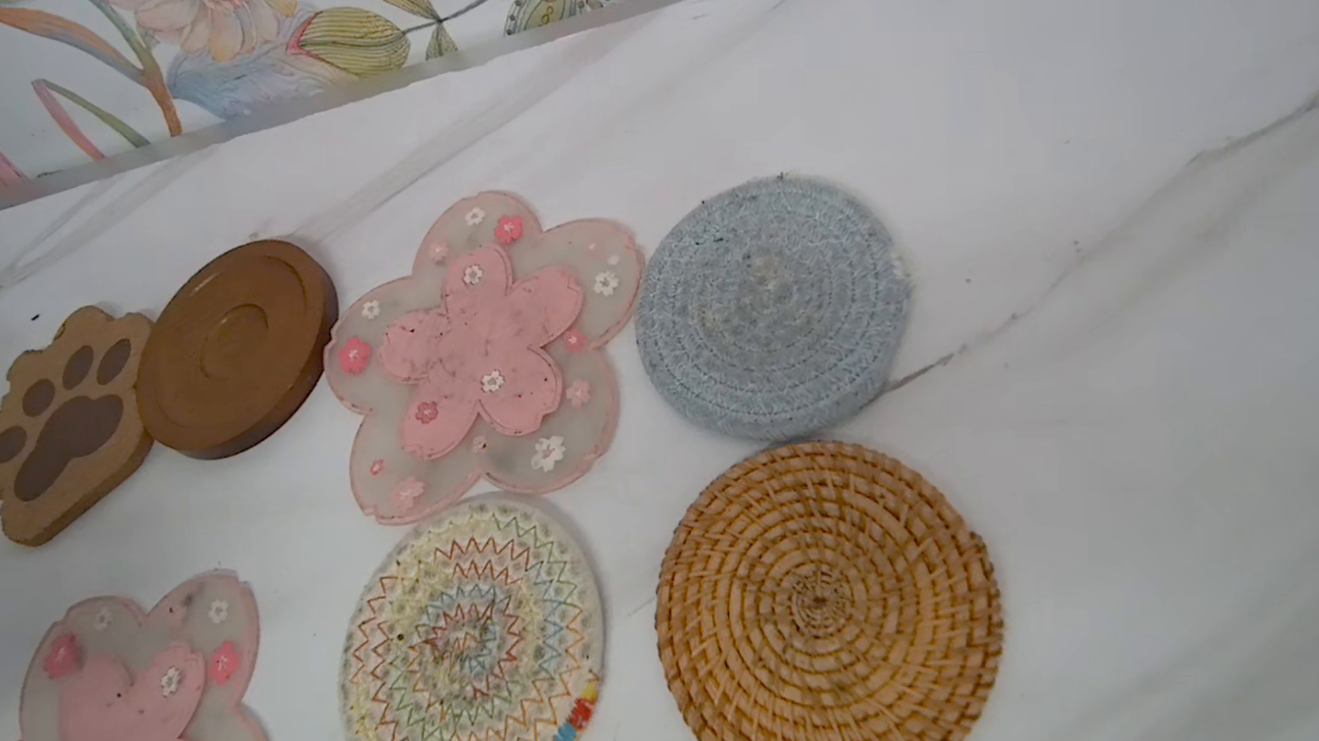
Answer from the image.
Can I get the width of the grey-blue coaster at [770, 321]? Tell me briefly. roughly 103 mm
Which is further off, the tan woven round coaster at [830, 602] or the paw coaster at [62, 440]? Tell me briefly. I think the paw coaster.
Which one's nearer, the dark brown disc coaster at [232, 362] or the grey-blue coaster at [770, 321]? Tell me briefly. The grey-blue coaster is the nearer one.
